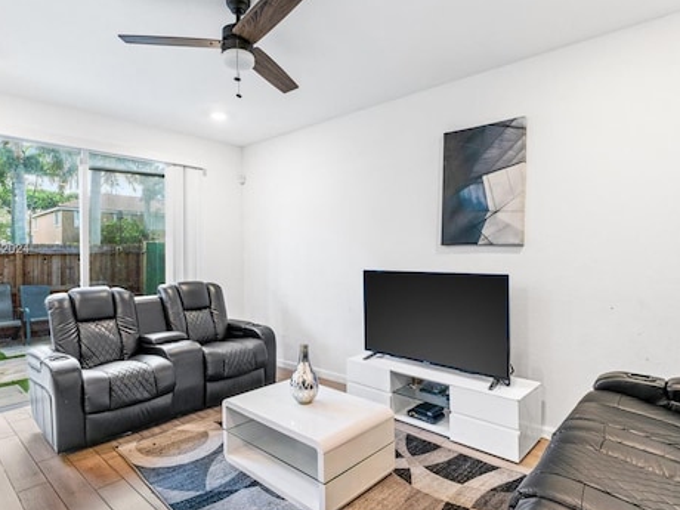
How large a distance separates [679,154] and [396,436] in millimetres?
2413

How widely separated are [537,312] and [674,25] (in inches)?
71.8

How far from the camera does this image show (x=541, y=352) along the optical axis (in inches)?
115

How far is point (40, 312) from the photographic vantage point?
11.9 ft

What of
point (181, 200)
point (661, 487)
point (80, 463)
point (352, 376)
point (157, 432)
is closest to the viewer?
point (661, 487)

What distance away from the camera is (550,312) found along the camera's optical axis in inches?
113

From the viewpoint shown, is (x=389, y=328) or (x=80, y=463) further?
(x=389, y=328)

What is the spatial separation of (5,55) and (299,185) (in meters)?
2.63

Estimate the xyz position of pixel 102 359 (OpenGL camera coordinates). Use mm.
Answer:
(-1813, -800, -3056)

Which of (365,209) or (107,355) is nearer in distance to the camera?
(107,355)

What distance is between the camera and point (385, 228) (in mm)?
3733

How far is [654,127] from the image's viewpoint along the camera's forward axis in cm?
251

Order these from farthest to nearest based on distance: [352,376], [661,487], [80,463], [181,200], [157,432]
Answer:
[181,200] > [352,376] > [157,432] > [80,463] > [661,487]

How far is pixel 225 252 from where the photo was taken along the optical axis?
492 cm

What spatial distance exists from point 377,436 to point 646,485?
1.20 meters

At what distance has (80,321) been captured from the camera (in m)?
3.07

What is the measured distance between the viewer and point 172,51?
2.62m

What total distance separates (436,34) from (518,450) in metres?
2.57

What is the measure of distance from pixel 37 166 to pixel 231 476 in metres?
3.15

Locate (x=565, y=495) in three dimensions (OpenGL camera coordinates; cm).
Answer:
(70, -75, -135)

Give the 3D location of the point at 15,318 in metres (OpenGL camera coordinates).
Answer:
(-2.91, -0.57, -3.54)

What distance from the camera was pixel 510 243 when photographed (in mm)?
2995

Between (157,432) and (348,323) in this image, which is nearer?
(157,432)
